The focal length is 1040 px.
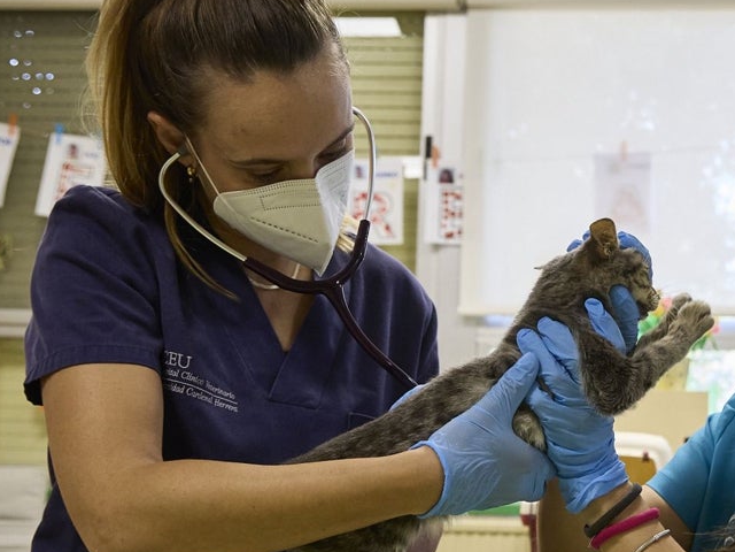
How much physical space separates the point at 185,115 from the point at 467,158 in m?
3.70

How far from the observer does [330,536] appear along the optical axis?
4.40ft

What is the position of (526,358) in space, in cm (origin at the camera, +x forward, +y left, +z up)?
(149, -23, -12)

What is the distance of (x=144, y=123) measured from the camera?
158 cm

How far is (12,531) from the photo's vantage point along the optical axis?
16.8 feet

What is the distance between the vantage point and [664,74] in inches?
198

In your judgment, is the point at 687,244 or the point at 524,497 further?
the point at 687,244

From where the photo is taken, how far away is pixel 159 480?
125 cm

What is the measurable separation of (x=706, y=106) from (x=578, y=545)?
3.76 metres

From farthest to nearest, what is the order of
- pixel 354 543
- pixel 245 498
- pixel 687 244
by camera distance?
pixel 687 244
pixel 354 543
pixel 245 498

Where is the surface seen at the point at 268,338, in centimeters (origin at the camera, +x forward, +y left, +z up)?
(157, 15, -9)

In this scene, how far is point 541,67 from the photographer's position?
5152 mm

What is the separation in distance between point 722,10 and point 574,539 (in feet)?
13.2

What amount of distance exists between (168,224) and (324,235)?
22 centimetres

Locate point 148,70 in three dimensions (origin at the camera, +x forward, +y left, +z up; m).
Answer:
(1.53, 0.31, 0.29)

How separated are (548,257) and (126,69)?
12.1ft

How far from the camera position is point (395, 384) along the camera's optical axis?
170 centimetres

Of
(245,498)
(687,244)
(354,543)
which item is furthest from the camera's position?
(687,244)

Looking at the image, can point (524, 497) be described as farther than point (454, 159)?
No

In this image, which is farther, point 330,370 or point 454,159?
point 454,159

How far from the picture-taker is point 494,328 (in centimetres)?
503

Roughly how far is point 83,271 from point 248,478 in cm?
38

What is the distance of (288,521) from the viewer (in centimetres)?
125
